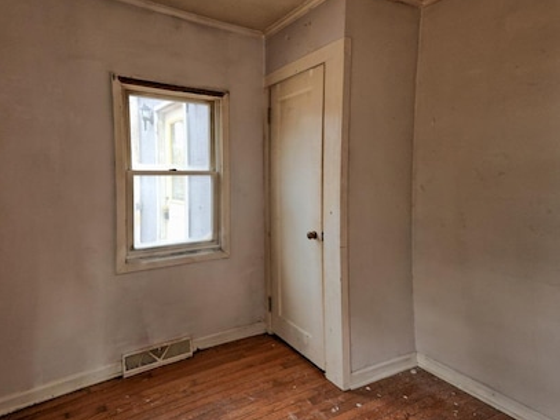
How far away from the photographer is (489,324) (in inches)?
79.3

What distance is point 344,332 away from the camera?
2036mm

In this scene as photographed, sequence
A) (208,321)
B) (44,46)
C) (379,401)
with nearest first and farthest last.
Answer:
(44,46)
(379,401)
(208,321)

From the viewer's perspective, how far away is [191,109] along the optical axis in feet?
7.65

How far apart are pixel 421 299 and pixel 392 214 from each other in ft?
2.04

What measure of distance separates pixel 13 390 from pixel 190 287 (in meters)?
1.14

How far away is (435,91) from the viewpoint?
6.95 ft

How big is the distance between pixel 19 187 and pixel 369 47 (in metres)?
2.22

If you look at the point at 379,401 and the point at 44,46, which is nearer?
the point at 44,46

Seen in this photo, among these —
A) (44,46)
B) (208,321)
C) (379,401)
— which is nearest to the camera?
(44,46)

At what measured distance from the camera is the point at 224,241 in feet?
7.97

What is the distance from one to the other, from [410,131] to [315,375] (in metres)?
1.74

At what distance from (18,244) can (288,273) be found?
1.76 meters

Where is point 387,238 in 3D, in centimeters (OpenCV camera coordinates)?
(67, 18, 219)

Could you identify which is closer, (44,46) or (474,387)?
(44,46)

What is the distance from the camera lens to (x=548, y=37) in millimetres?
1674

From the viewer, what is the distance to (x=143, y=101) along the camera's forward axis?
81.4 inches

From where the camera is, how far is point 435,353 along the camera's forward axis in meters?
2.28

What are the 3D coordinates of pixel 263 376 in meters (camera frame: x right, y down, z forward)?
(-0.14, 1.09, 2.15)

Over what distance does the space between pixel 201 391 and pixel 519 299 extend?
6.10ft

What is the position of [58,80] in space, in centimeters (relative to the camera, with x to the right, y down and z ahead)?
(-131, -76, 164)

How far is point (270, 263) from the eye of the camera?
2636mm

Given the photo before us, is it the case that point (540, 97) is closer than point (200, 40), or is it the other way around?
point (540, 97)
